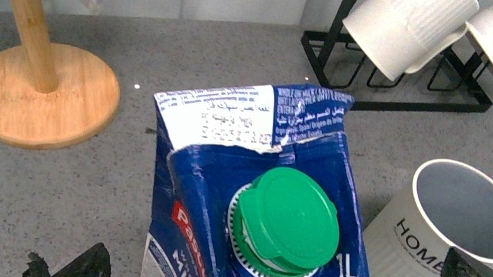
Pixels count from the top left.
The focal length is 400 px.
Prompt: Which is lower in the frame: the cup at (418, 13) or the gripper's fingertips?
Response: The gripper's fingertips.

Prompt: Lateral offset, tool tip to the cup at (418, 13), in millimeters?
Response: Right by 152mm.

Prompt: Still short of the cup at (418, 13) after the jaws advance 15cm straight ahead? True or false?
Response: True.

